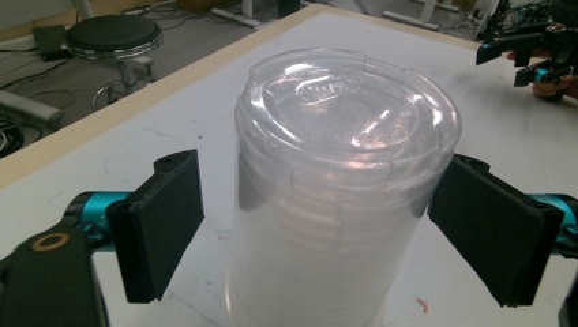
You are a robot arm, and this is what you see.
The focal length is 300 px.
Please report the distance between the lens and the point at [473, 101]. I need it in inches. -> 17.6 inches
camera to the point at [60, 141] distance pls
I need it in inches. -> 13.1 inches
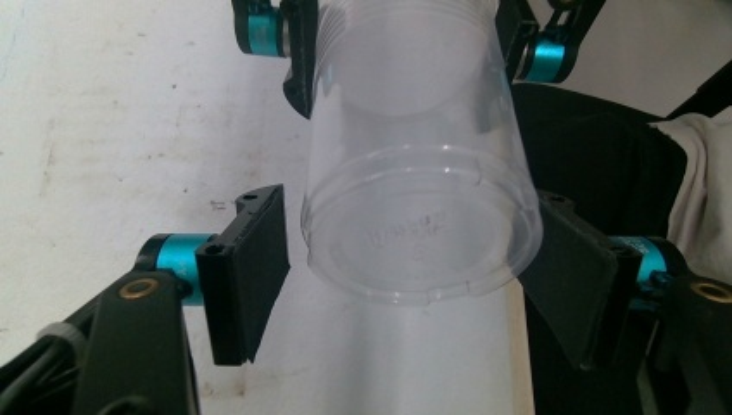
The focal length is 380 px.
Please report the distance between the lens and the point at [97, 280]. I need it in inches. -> 7.8 inches
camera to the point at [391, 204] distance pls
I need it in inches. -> 3.1 inches
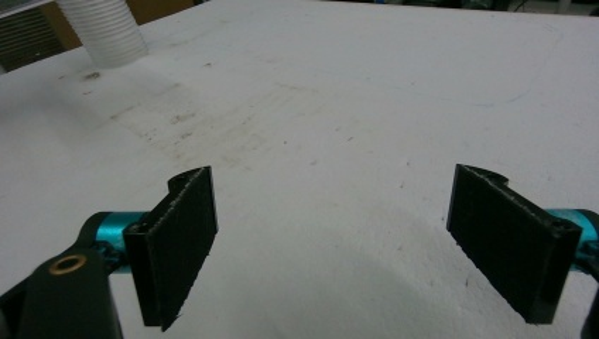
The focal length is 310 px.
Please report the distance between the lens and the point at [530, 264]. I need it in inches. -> 2.7 inches
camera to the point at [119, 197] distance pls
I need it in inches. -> 7.6 inches
